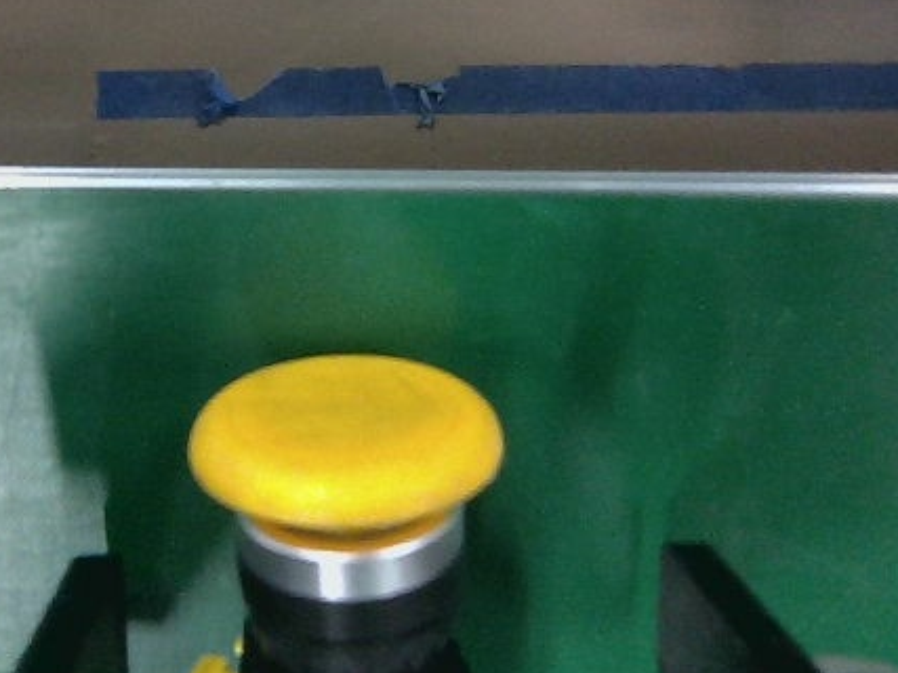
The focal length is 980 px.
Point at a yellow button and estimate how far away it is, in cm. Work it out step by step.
Position in the image: (343, 446)
Opposite edges: (190, 444), (501, 444)
Size in the image = 501 − 190 = 311 px
True size ≈ 3.8 cm
Depth = focal length × true size ÷ size in the image = 980 × 3.8 ÷ 311 = 12.0 cm
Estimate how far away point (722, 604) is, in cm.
11.9
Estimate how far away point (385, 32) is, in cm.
20.1
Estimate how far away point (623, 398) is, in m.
0.14
